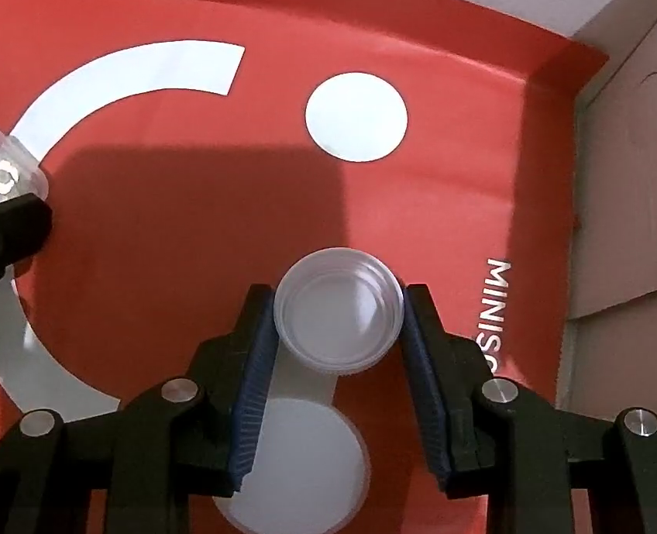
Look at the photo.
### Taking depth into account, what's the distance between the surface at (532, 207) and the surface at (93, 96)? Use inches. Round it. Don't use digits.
Six inches.

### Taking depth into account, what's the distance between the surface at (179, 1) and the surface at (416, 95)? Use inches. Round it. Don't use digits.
Three inches.

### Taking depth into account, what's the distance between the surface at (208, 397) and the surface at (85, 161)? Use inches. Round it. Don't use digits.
Four inches.

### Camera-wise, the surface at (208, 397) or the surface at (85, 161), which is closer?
The surface at (208, 397).

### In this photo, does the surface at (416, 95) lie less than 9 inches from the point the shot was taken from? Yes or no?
Yes.

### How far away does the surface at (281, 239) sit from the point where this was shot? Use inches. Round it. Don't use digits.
Five inches.

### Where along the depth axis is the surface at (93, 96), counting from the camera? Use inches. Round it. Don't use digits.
Five inches.

